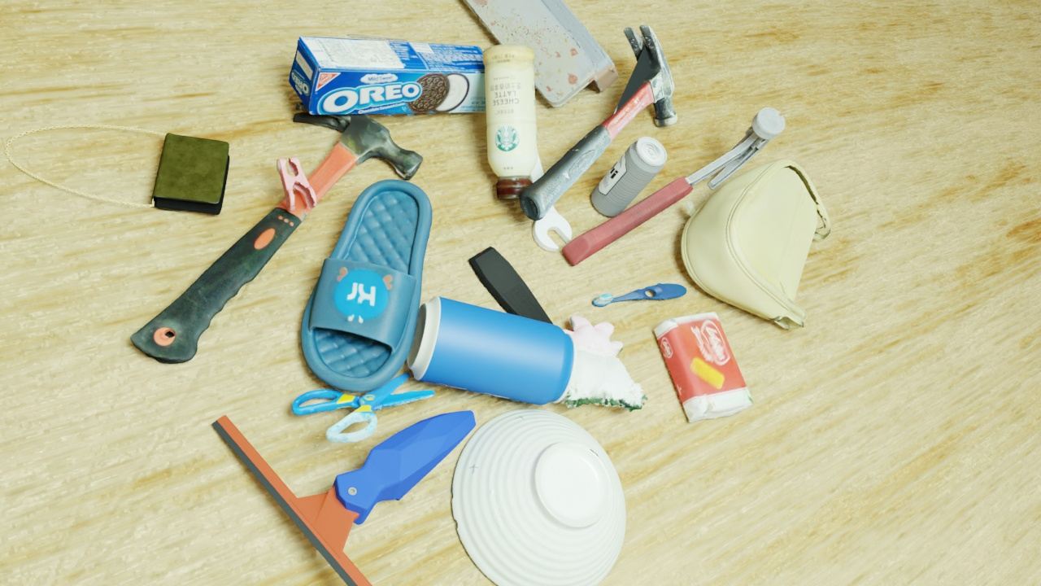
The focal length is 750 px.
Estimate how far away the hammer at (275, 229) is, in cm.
70.1
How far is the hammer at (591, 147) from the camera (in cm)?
87.7
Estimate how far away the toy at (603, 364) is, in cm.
76.5
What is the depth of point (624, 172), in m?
0.835
